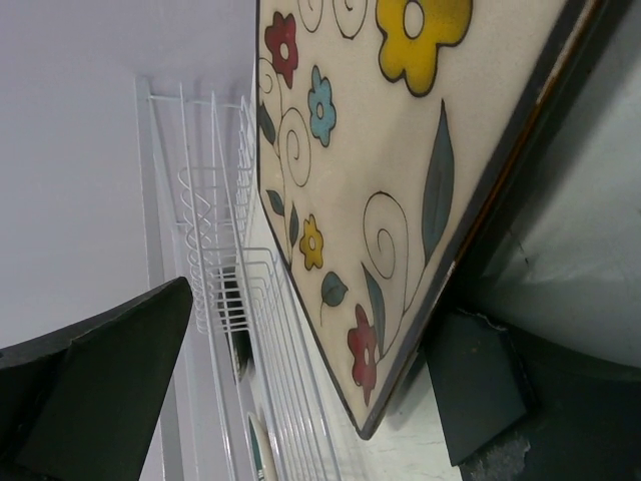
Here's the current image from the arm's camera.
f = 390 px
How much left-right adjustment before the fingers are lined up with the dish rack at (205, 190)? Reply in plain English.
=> From here, 146 millimeters to the left.
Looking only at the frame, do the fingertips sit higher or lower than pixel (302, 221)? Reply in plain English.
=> The fingertips are lower in the frame.
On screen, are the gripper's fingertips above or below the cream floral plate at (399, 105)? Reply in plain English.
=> The gripper's fingertips appear below the cream floral plate at (399, 105) in the camera image.
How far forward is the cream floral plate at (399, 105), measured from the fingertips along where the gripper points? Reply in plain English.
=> Close to 36 millimeters.
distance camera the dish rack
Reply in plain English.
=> Its depth is about 512 millimeters.
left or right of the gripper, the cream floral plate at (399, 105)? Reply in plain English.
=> That's right.
